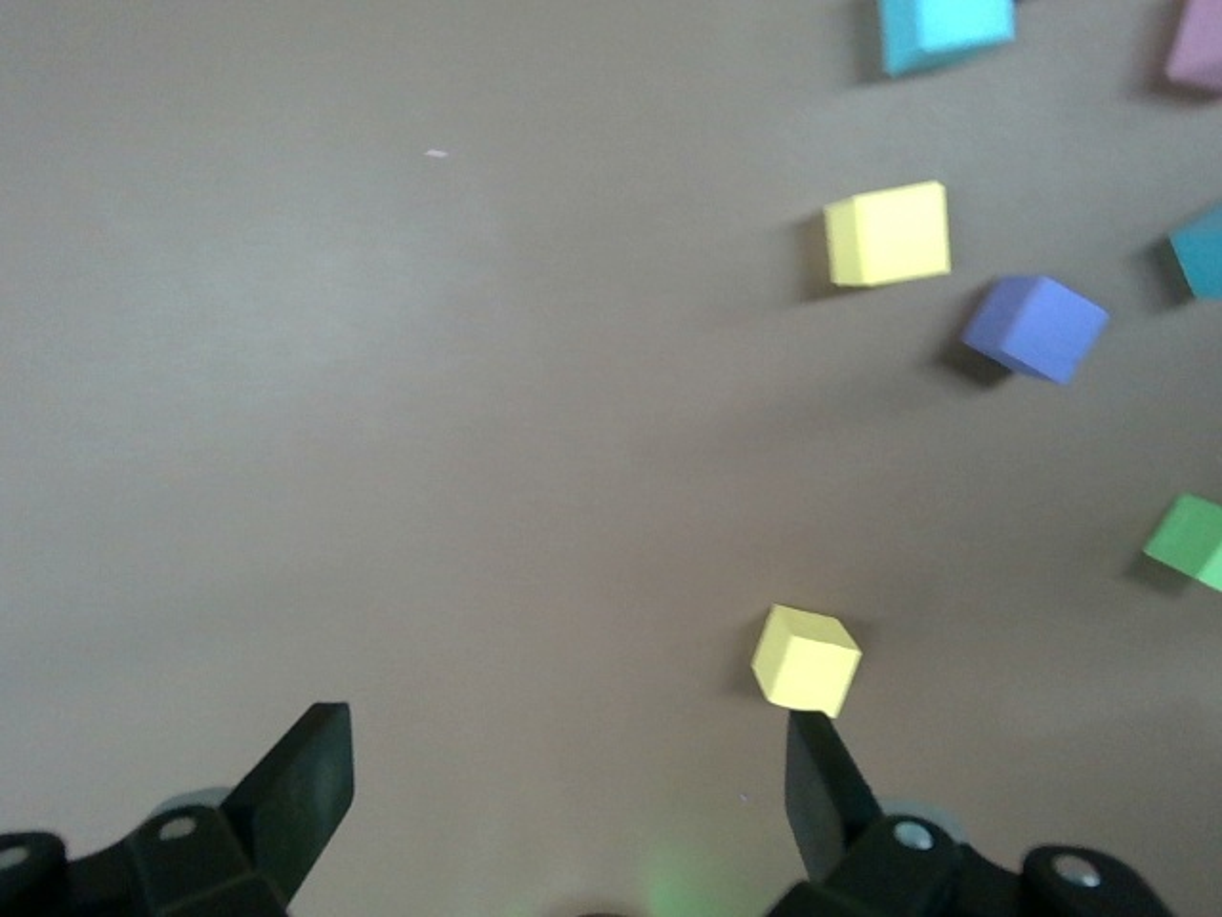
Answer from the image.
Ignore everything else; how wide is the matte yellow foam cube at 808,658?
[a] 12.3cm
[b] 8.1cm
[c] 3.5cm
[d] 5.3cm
b
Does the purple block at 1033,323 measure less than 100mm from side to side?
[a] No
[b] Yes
b
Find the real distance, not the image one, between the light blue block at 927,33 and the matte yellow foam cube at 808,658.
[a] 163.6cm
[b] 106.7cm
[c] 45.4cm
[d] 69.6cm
c
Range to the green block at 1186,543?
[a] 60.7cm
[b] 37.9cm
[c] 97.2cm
a
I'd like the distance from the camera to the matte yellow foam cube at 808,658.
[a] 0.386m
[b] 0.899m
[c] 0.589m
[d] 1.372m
c
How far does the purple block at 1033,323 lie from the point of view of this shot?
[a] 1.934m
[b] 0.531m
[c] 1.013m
b
